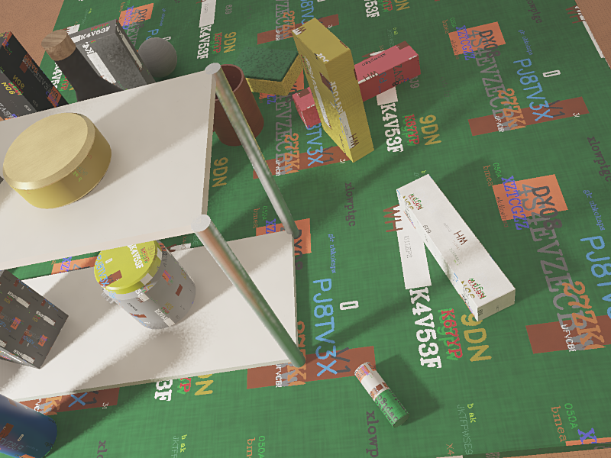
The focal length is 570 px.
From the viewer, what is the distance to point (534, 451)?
55.3 cm

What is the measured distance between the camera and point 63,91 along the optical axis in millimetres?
1092

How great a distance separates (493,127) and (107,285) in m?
0.539

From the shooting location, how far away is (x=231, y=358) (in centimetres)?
66.7

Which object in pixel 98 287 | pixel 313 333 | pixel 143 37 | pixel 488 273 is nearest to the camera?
pixel 488 273

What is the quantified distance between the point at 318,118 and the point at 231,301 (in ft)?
1.036

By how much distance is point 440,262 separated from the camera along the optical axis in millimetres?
665

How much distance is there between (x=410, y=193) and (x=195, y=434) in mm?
380

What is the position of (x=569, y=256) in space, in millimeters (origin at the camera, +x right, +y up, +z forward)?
(299, -32, 641)

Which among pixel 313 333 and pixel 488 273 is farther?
pixel 313 333

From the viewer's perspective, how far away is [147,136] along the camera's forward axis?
1.647 feet

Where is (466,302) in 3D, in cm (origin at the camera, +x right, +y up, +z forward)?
(18.0, -8.3, 63.5)

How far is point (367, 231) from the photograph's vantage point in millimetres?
730

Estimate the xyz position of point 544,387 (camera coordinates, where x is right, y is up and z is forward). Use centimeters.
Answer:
(24.0, -16.0, 57.0)

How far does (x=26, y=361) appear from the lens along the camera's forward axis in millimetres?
706

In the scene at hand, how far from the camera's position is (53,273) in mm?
830

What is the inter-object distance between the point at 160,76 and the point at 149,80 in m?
0.076

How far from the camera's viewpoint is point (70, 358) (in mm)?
725

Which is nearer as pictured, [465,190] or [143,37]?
[465,190]

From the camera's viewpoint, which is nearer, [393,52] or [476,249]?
[476,249]

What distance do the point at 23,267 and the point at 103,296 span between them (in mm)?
196

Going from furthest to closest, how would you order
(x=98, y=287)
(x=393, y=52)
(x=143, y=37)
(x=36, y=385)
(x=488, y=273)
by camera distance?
1. (x=143, y=37)
2. (x=393, y=52)
3. (x=98, y=287)
4. (x=36, y=385)
5. (x=488, y=273)

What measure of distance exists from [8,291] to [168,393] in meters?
0.224
